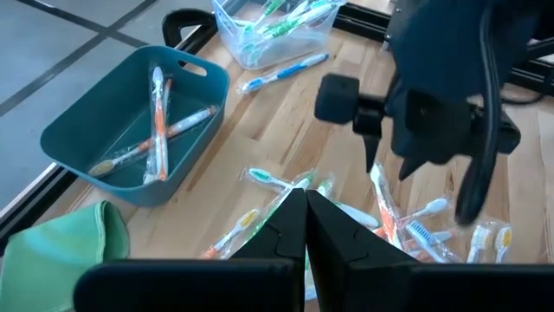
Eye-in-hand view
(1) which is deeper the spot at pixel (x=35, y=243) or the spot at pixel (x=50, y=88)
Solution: It would be the spot at pixel (x=50, y=88).
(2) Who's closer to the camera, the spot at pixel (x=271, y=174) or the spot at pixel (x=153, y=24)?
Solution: That would be the spot at pixel (x=271, y=174).
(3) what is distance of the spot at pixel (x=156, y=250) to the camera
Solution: Somewhere near 12.4 inches.
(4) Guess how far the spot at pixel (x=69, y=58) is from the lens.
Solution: Roughly 65.9 inches from the viewpoint.
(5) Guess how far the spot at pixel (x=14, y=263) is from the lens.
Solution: About 11.1 inches from the camera.
